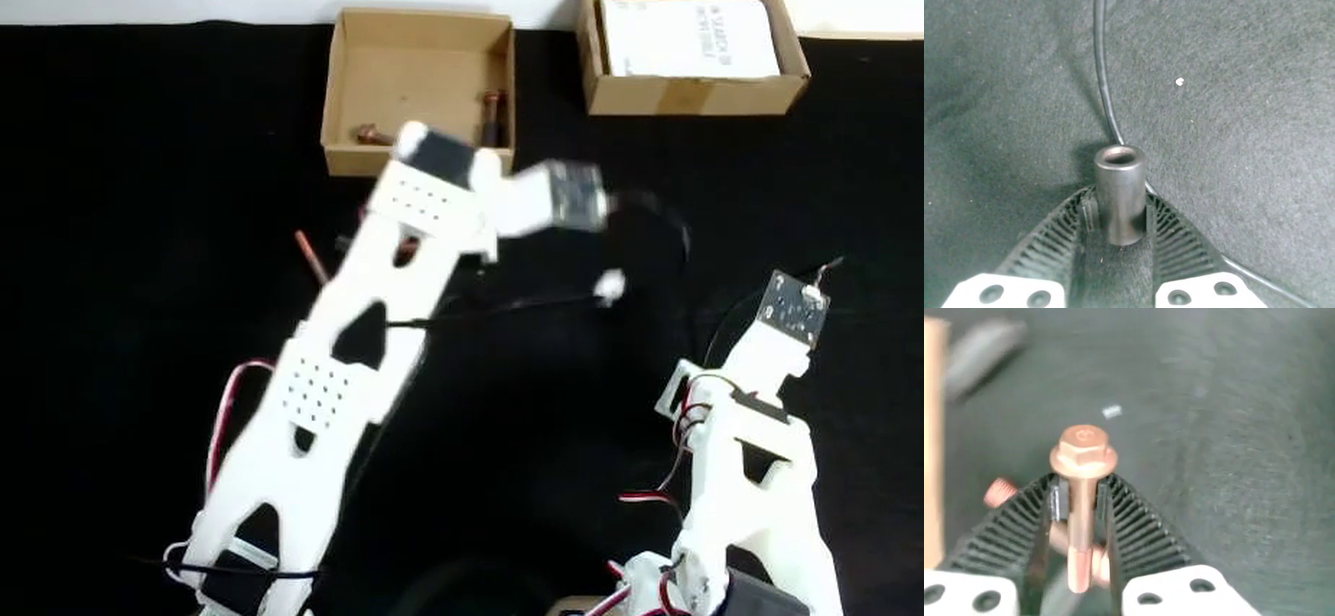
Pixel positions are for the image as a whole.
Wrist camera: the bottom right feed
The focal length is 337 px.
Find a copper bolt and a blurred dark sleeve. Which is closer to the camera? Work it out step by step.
Copper bolt: pixel (1081, 504), depth ≈ 12.6 cm
Blurred dark sleeve: pixel (982, 351), depth ≈ 15.3 cm
Compare the depths: 12.6 < 15.3
Answer: copper bolt
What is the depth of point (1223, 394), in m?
0.142
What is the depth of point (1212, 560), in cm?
17.1
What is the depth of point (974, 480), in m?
0.183
